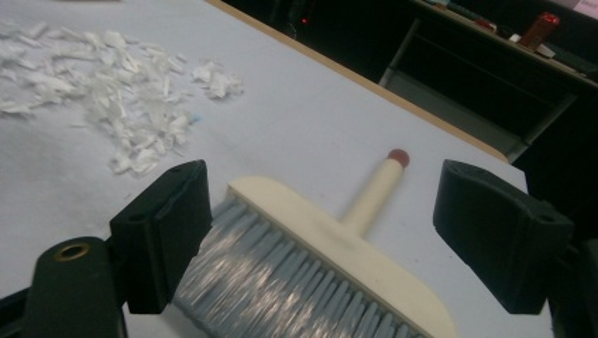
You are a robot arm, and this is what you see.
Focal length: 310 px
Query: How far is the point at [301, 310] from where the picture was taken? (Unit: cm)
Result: 16.6 cm.
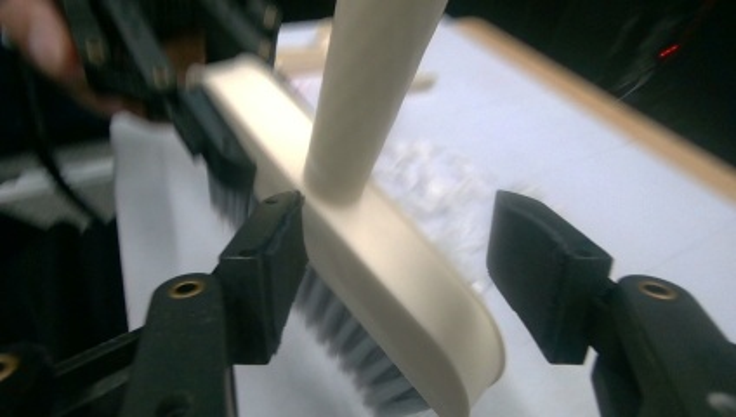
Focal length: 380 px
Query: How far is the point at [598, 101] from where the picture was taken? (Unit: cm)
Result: 52.8 cm.
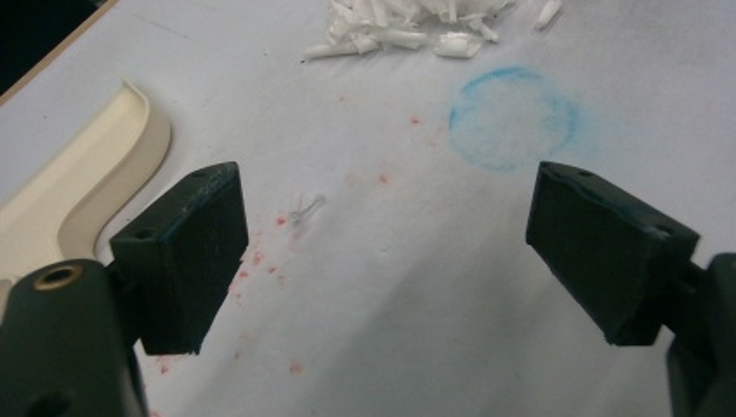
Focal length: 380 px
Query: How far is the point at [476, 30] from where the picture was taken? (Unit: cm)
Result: 16.9 cm.
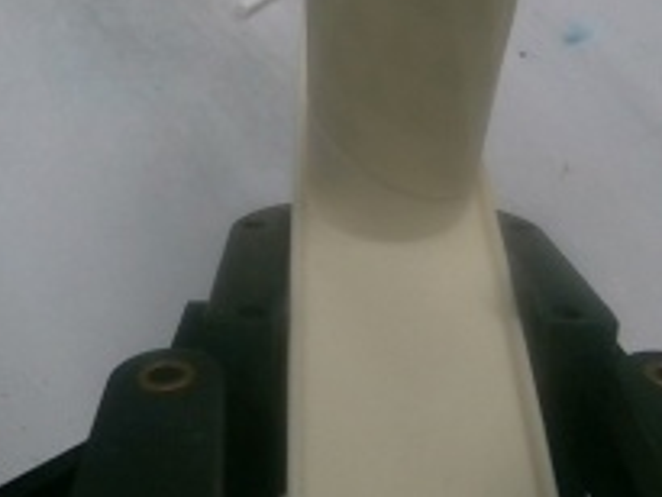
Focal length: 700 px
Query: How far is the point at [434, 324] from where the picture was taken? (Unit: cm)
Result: 8.6 cm.
